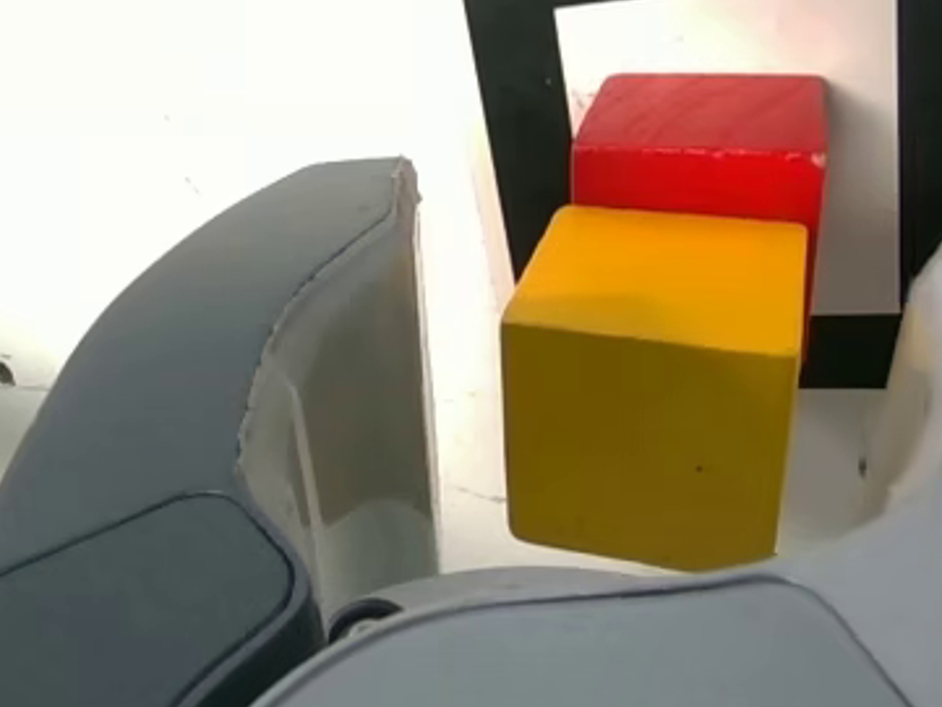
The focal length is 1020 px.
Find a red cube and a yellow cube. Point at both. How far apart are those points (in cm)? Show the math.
Red cube: pixel (716, 144), depth ≈ 16.3 cm
Yellow cube: pixel (653, 324), depth ≈ 14.1 cm
Offset in the image plane ≈ 3.2 cm
Depth offset = 16.3 - 14.1 = 2.2 cm
Total distance = √(offset in the image plane² + depth offset²) = √(3.2² + 2.2²) = 3.9 cm
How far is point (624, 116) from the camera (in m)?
0.180
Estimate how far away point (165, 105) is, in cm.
24.1
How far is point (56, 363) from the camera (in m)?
0.294
